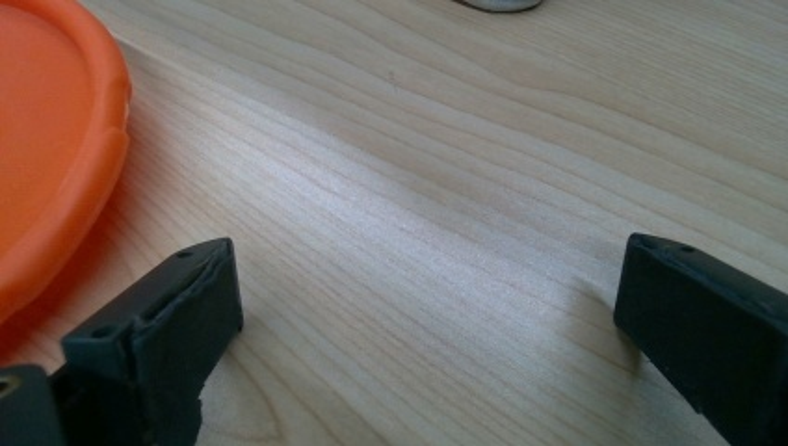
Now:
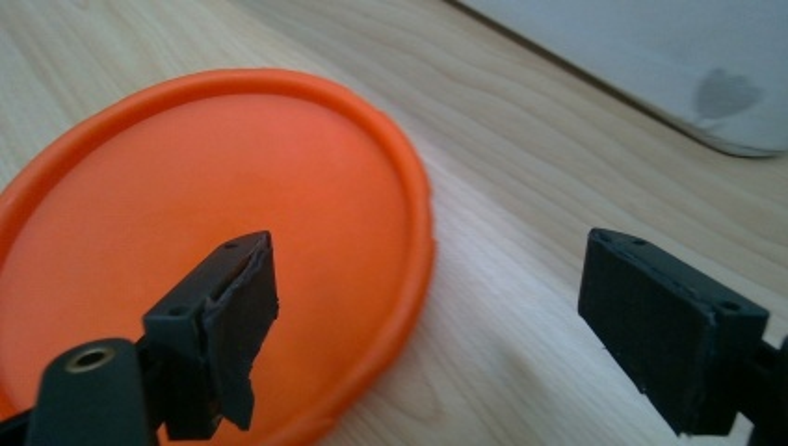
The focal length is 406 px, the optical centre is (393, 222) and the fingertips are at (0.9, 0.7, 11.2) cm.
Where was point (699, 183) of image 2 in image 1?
[461, 42]
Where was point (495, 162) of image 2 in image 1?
[245, 52]
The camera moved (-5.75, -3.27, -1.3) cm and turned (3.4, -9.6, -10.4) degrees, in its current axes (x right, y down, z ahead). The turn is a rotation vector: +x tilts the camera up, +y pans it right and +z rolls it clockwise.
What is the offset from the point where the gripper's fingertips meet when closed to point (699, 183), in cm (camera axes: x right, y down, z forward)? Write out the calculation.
Match in image 1: (461, 42)
Lens distortion: small
With the camera's turn undone = (461, 42) rotated by (-3.4, 9.6, 10.4) degrees = (561, 84)
Parallax in x = 561 - 699 = -138 px
Pixels from centre = 561 - 393 = 168 px
Depth = (focal length × move right - pixels from centre × move ahead) / parallax = (406 × (-5.75) - 168 × (-1.3)) / (-138) = (-2334.5 - (-218.4)) / (-138) = -2116.1 / (-138) = 15.3 cm
Right of the camera ≈ 11.7 cm
Down from the camera ≈ -1.5 cm
From the fingertips = (right, down, depth) - fingertips = (11.7, -1.5, 15.3) - (0.9, 0.7, 11.2) = (10.8, -2.2, 4.1) cm
Is that point where the fingertips would close? no
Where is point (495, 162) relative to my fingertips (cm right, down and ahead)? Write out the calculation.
Match in image 1: (245, 52)
Lens distortion: small
With the camera's turn undone = (245, 52) rotated by (-3.4, 9.6, 10.4) degrees = (349, 69)
Parallax in x = 349 - 495 = -146 px
Pixels from centre = 349 - 393 = -44 px
Depth = (focal length × move right - pixels from centre × move ahead) / parallax = (406 × (-5.75) - (-44) × (-1.3)) / (-146) = (-2334.5 - 57.2) / (-146) = -2391.7 / (-146) = 16.4 cm
Right of the camera = (x - centre x) × depth / focal length = (495 - 393) × 16.4 / 406 = 4.1 cm
Down from the camera = (y - centre y) × depth / focal length = (162 - 222) × 16.4 / 406 = -2.4 cm
From the fingertips = (right, down, depth) - fingertips = (4.1, -2.4, 16.4) - (0.9, 0.7, 11.2) = (3.2, -3.1, 5.2) cm
Is that point where the fingertips would close? no
